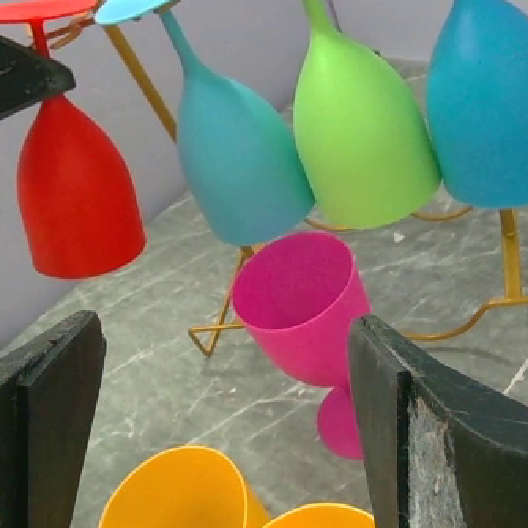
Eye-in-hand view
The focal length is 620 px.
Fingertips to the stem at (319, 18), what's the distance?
About 239 millimeters straight-line.

